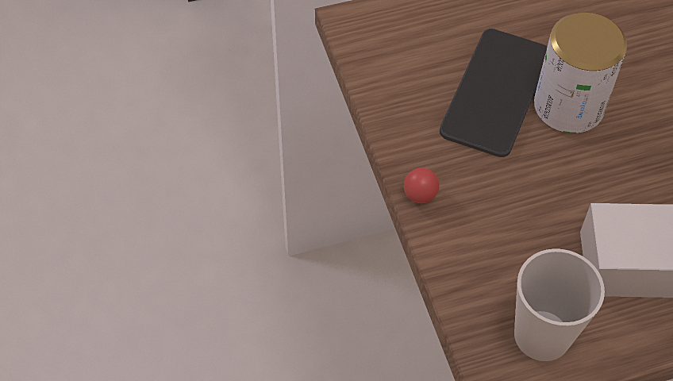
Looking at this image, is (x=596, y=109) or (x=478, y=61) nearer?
(x=596, y=109)

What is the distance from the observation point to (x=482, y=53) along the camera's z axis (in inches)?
46.68

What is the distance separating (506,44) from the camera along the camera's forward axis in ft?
3.915

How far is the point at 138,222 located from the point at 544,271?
1.203 meters

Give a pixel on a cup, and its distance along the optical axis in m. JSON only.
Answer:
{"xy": [555, 298], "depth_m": 1.001}

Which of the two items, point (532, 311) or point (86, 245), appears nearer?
point (532, 311)

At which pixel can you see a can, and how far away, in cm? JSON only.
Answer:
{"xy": [579, 72], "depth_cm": 105.4}

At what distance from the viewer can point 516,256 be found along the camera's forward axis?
1.057 metres

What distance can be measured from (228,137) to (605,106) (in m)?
1.138

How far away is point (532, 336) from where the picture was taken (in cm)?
95.5

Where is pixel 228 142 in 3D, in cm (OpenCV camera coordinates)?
(-21.0, -9.4, 214.2)

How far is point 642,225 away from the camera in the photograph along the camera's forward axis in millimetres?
1015

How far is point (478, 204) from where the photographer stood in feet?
3.575

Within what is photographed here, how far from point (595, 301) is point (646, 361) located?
104 millimetres

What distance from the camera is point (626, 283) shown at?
3.320 ft

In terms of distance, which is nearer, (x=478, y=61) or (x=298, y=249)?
(x=478, y=61)

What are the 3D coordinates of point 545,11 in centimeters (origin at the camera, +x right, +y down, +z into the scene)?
(23.4, -20.1, 123.1)

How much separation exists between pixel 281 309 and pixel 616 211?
100.6 cm

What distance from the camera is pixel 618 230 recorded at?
101.1 centimetres
